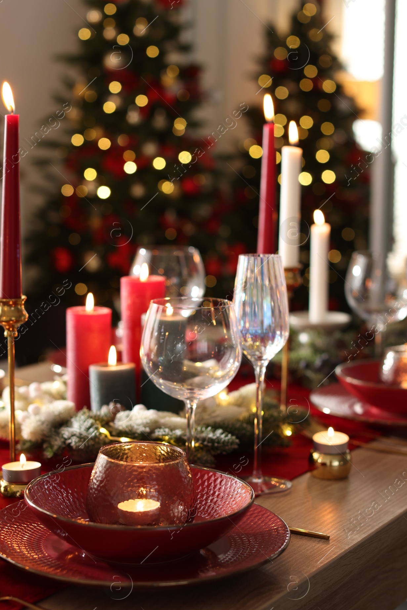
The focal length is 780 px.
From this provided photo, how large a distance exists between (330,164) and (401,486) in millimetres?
3083

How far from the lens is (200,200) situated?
11.2 ft

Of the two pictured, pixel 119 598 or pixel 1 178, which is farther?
pixel 1 178

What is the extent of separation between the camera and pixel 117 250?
335 centimetres

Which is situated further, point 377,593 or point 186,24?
point 186,24

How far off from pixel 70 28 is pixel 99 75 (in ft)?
2.11

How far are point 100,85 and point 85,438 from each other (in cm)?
273

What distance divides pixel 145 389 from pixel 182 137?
250cm

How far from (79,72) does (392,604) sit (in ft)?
10.9

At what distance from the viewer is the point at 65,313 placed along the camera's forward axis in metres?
1.60

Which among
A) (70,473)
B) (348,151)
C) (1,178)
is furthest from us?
(348,151)

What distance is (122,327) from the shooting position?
112 cm

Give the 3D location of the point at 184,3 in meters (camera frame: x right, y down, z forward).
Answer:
(-0.08, -1.35, 3.52)

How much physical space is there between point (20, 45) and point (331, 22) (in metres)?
1.57

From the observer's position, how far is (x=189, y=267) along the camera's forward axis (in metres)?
1.32

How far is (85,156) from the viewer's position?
3.31 meters

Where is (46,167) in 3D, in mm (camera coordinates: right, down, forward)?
(-743, -650, 3711)

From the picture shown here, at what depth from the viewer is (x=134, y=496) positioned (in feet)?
2.04

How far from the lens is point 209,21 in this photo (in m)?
4.29

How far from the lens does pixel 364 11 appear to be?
3926 millimetres

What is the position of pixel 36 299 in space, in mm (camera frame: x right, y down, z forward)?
(-742, -23, 3469)

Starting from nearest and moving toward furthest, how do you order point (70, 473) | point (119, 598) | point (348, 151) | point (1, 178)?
point (119, 598) → point (70, 473) → point (1, 178) → point (348, 151)

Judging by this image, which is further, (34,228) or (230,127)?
(230,127)
